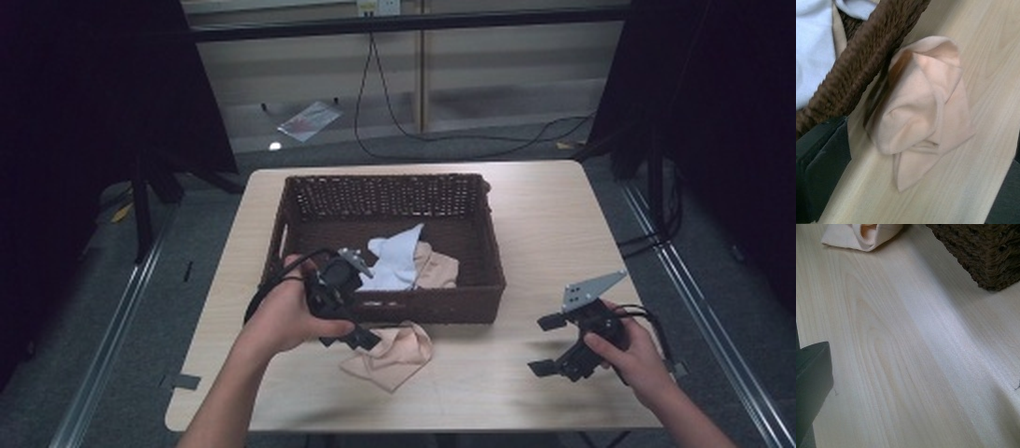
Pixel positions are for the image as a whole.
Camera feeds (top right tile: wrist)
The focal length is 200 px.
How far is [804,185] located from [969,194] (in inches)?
7.39

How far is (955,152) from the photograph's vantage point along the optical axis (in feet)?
0.701

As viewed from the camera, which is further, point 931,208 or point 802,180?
point 931,208

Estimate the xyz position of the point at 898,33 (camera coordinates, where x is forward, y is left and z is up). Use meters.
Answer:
(0.167, 0.008, 0.065)

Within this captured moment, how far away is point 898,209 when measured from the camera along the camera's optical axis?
0.654 feet

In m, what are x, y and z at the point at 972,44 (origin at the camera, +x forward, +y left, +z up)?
(0.231, -0.075, 0.078)

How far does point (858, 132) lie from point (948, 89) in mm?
102

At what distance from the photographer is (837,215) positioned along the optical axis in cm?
19.1

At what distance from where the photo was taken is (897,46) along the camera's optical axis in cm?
20.3

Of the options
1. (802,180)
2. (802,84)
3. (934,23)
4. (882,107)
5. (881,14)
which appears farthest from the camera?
(934,23)

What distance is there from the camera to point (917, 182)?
205 millimetres

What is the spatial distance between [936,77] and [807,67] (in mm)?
120

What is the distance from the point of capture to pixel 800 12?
187mm

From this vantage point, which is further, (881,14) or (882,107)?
(882,107)

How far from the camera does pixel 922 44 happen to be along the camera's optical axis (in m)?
0.192

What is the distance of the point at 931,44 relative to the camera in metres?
0.196

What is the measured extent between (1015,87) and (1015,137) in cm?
5.8
